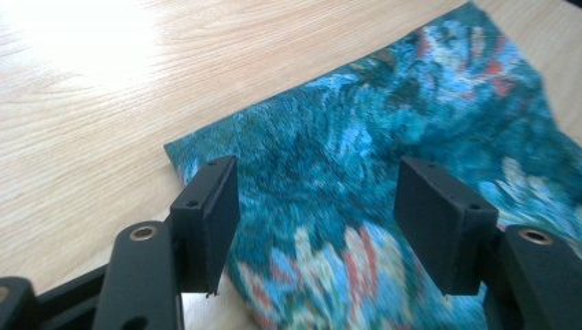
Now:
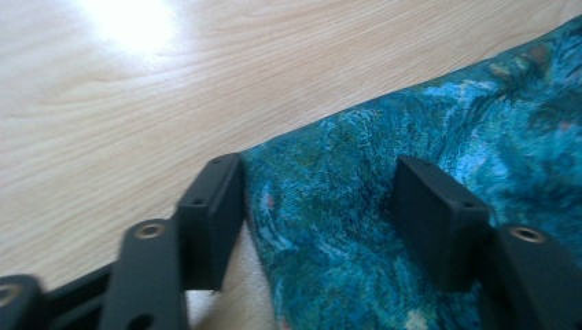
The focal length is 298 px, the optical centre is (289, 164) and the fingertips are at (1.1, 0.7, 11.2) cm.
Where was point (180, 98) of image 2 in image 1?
[148, 89]
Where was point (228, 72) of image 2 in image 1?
[186, 70]
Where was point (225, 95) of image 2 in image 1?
[184, 87]
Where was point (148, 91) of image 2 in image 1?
[123, 84]
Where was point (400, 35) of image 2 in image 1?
[319, 44]
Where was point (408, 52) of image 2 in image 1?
[324, 57]
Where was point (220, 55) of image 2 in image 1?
[179, 58]
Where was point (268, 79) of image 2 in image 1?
[217, 75]
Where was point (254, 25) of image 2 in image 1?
[207, 35]
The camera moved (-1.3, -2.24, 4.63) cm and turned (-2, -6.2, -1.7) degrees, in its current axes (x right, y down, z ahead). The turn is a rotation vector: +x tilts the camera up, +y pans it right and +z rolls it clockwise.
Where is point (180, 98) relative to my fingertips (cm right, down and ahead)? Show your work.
In image 1: (148, 89)
Lens distortion: small
Without the rotation = (148, 89) rotated by (2, 6.2, 1.7) degrees = (187, 78)
Parallax in y = 78 − 98 = -20 px
Pixels from centre = 78 − 164 = -86 px
Depth = (focal length × move down − pixels from centre × move ahead) ÷ parallax = (298 × (-2.24) − (-86) × 4.63) ÷ (-20) = (-667.52 − (-398.18)) ÷ (-20) = -269.34 ÷ (-20) = 13.5 cm
Right of the camera = (x − centre x) × depth ÷ focal length = (180 − 289) × 13.5 ÷ 298 = -4.9 cm
Down from the camera = (y − centre y) × depth ÷ focal length = (98 − 164) × 13.5 ÷ 298 = -3.0 cm
Offset = (right, down, depth) − fingertips = (-4.9, -3.0, 13.5) − (1.1, 0.7, 11.2) = (-6.0, -3.7, 2.3) cm
Between the fingers? no
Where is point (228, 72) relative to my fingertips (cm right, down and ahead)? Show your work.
In image 1: (186, 70)
Lens distortion: small
Without the rotation = (186, 70) rotated by (2, 6.2, 1.7) degrees = (223, 59)
Parallax in y = 59 − 72 = -13 px
Pixels from centre = 59 − 164 = -105 px
Depth = (focal length × move down − pixels from centre × move ahead) ÷ parallax = (298 × (-2.24) − (-105) × 4.63) ÷ (-13) = (-667.52 − (-486.15)) ÷ (-13) = -181.37 ÷ (-13) = 14.0 cm
Right of the camera = (x − centre x) × depth ÷ focal length = (228 − 289) × 14.0 ÷ 298 = -2.9 cm
Down from the camera = (y − centre y) × depth ÷ focal length = (72 − 164) × 14.0 ÷ 298 = -4.3 cm
Offset = (right, down, depth) − fingertips = (-2.9, -4.3, 14.0) − (1.1, 0.7, 11.2) = (-4.0, -5.0, 2.8) cm
Between the fingers? no
